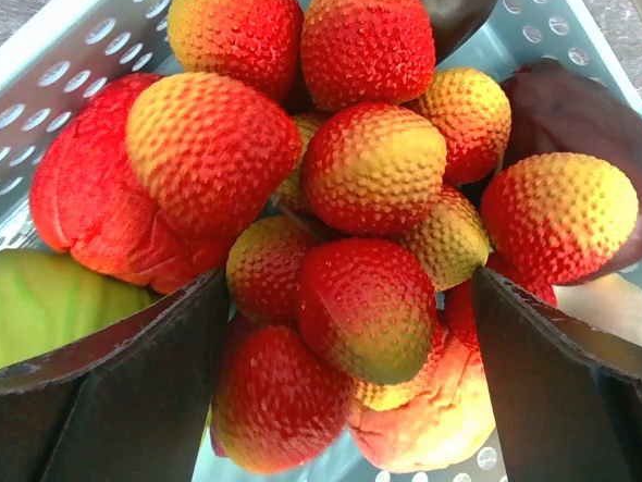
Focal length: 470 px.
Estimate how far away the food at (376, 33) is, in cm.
12.2
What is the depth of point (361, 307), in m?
0.11
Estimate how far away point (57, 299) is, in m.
0.13
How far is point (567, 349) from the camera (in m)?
0.08
